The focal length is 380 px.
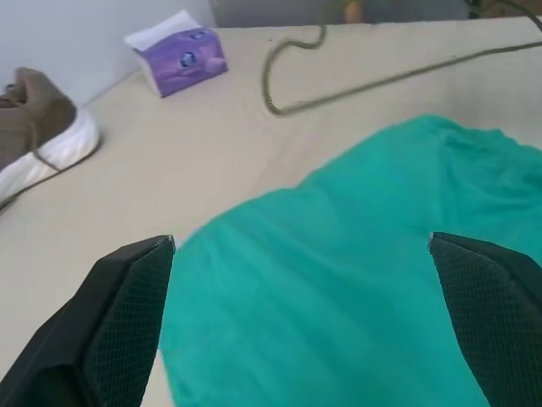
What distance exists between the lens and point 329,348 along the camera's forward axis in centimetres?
21.7

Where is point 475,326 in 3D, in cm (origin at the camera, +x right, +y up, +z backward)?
(4.5, -2.7, -8.3)

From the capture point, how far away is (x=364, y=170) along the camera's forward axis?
0.324 meters

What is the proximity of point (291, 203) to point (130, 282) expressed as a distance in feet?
0.824

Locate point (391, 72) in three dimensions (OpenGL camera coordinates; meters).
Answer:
(0.162, 0.175, -0.513)

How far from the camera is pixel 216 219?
327 millimetres

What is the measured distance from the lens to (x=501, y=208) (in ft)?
0.872

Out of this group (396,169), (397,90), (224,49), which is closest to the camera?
(396,169)

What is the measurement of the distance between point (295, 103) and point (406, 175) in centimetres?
23.8

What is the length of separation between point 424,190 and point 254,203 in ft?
0.457

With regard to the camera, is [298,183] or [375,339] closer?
[375,339]

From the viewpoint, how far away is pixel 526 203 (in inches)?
10.38

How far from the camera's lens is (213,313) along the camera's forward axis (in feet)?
0.846

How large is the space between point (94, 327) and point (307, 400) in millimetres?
166

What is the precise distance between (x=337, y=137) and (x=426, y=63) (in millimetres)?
199

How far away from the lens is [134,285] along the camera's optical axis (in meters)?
0.077

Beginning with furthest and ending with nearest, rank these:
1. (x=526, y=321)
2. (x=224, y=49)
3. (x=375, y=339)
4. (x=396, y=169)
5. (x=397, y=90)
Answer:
(x=224, y=49)
(x=397, y=90)
(x=396, y=169)
(x=375, y=339)
(x=526, y=321)

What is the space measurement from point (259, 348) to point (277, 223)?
0.107 m

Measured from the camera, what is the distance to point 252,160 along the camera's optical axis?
0.420 metres

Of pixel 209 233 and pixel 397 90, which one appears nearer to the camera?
pixel 209 233

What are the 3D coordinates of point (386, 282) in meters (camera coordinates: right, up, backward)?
(0.074, -0.051, -0.242)

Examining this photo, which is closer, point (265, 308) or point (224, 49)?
point (265, 308)

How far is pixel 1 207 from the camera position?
0.441 meters
